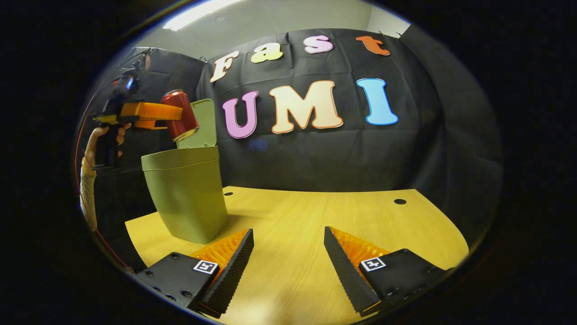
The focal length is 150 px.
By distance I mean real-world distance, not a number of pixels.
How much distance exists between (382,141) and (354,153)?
0.166 m

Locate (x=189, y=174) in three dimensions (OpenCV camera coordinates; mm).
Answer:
(-234, 18, 278)

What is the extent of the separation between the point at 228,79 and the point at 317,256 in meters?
1.244

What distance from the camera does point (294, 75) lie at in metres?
0.671

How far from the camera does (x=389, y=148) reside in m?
0.582

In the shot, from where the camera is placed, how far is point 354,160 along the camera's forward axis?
660 millimetres

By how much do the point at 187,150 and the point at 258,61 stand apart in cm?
91.9

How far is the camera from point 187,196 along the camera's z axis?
274mm

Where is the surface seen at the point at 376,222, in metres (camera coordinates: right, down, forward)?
(0.292, 0.208, 0.385)

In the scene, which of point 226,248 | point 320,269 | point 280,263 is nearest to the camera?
point 226,248

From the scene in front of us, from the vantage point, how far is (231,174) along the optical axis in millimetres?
938

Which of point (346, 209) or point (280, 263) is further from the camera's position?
point (346, 209)

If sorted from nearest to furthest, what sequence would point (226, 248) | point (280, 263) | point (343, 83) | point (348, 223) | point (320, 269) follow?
point (226, 248) → point (320, 269) → point (280, 263) → point (348, 223) → point (343, 83)

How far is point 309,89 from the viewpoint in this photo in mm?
662

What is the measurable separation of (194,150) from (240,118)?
2.033 feet

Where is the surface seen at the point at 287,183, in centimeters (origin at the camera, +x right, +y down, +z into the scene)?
(-0.8, 10.4, 80.9)

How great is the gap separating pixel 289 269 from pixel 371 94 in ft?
2.840

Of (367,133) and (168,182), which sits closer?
(168,182)

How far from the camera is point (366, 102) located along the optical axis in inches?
22.75

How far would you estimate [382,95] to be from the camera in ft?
1.753

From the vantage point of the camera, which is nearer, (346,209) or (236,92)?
(346,209)

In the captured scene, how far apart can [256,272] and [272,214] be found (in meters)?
0.313

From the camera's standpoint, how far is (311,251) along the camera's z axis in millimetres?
310
